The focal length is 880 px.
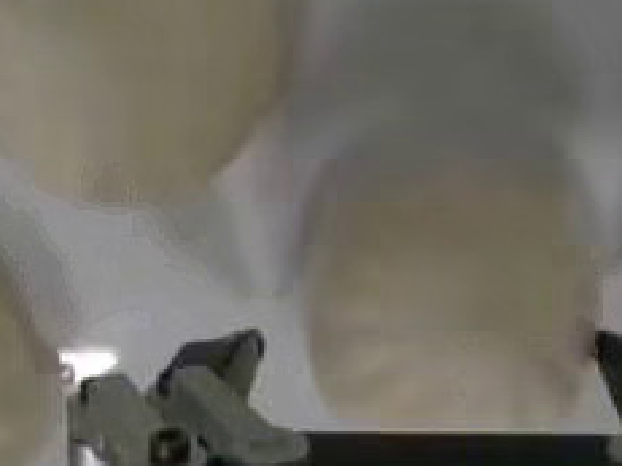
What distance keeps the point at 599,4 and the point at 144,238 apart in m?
0.145

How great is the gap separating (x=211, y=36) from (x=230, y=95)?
0.017 metres

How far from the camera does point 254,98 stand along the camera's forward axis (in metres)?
0.244

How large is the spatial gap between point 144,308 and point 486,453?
118mm

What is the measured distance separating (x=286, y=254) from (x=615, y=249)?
9.5 cm

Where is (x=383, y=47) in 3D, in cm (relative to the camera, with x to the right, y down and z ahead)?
(2.1, -5.2, 24.4)

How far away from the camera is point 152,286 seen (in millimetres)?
251

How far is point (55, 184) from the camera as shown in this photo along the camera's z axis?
0.246 meters

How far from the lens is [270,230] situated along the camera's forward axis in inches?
9.87

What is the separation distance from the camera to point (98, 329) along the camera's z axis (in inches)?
9.92

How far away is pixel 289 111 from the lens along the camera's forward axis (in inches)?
9.72

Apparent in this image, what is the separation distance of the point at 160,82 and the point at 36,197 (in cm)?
4.6

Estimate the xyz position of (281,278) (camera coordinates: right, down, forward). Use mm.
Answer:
(-8, 12, 253)

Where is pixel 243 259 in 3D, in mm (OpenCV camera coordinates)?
(-18, 7, 251)

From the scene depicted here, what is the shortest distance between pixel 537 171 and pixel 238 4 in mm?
96

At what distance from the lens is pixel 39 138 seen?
0.244 meters

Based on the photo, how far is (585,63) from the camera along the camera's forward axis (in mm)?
244

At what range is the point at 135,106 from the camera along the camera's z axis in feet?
0.797
